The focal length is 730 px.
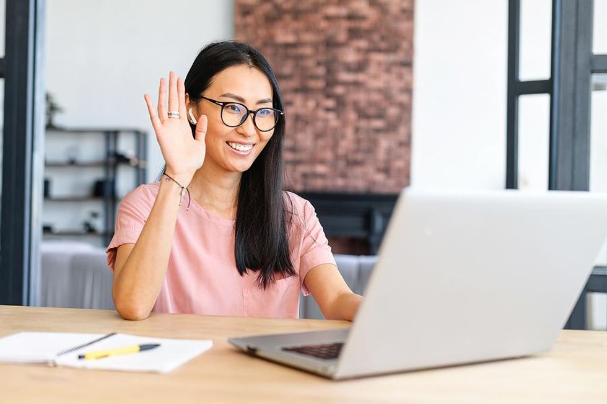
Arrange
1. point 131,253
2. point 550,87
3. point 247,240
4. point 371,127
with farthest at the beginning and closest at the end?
point 371,127 > point 550,87 > point 247,240 > point 131,253

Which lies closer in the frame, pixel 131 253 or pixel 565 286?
pixel 565 286

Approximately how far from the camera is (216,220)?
1.90 metres

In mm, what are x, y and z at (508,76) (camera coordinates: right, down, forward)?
(687, -420, 2457)

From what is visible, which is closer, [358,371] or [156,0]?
[358,371]

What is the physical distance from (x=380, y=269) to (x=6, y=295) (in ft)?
6.36

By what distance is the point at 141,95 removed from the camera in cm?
781

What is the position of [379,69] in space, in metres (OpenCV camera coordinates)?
(0.75, -1.31, 7.25)

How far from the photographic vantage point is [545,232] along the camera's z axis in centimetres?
97

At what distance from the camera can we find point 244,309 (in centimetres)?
184

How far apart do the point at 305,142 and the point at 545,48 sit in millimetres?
5058

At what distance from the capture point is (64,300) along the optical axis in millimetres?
3525

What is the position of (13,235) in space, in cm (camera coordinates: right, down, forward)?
(-96, 11, 243)

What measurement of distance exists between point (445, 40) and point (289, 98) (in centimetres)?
167

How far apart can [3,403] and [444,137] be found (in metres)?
6.78

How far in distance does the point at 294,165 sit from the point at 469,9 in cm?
233

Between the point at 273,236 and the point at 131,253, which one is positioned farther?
the point at 273,236

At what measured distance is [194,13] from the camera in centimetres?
775

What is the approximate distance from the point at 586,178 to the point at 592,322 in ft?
1.48

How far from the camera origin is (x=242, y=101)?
1848mm

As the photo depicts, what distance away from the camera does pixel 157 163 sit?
7848 mm

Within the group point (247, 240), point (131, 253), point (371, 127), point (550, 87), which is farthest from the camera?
point (371, 127)

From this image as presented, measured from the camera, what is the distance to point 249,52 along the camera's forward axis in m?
1.92
